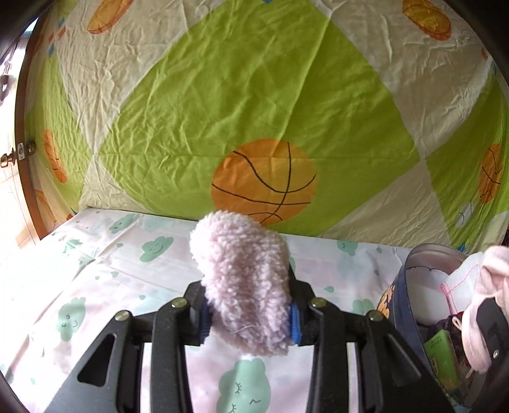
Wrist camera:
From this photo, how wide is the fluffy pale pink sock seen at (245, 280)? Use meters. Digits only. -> 0.040
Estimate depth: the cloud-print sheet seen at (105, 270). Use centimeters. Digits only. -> 21.5
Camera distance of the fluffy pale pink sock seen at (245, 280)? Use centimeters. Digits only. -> 8.6
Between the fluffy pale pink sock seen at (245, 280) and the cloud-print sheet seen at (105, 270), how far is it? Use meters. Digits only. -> 0.246
